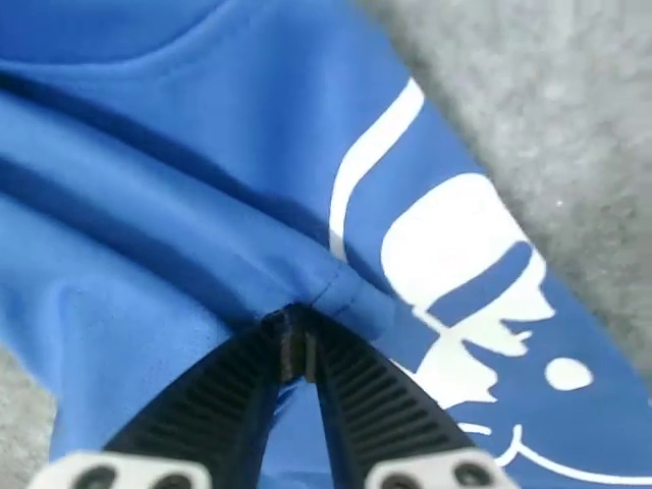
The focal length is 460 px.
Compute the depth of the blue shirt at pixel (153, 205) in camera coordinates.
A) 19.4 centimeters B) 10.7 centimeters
B) 10.7 centimeters
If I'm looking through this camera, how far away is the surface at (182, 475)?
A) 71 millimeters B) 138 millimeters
A) 71 millimeters
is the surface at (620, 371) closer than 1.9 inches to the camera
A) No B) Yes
A) No
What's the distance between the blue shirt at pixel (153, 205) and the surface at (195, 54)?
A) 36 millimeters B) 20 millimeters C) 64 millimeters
A) 36 millimeters
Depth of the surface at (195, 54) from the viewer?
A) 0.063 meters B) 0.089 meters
B) 0.089 meters
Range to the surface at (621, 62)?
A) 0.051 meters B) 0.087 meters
B) 0.087 meters
